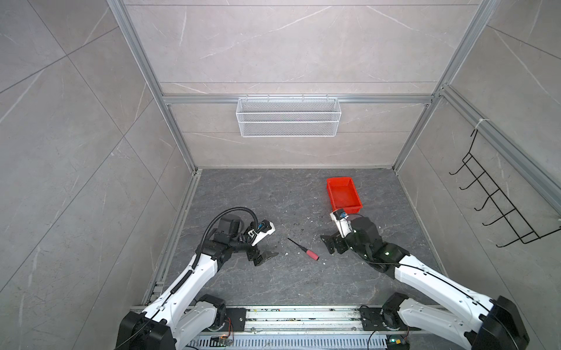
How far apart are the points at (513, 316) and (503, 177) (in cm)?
46.1
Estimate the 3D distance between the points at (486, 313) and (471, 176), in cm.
53.3
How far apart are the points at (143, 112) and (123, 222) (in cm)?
43.7
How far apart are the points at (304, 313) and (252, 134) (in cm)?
75.5
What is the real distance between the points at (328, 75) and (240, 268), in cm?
87.0
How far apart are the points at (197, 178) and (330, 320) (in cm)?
96.4
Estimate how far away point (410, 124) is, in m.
1.058
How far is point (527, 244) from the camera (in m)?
0.588
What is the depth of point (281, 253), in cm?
91.2
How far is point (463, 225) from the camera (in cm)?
82.1
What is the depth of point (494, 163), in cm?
70.3
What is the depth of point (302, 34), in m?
0.762
